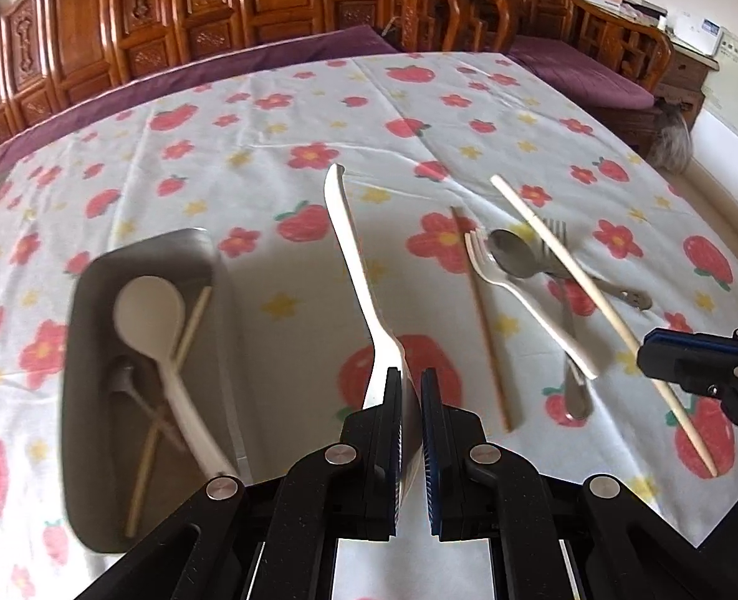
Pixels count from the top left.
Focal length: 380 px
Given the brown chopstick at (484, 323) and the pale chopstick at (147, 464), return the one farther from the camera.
brown chopstick
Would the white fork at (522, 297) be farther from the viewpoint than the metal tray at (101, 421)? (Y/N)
Y
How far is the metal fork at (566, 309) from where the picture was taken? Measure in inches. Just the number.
10.9
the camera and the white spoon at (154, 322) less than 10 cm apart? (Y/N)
N
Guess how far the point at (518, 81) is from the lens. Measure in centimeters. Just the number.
55.4
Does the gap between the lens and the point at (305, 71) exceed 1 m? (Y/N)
N
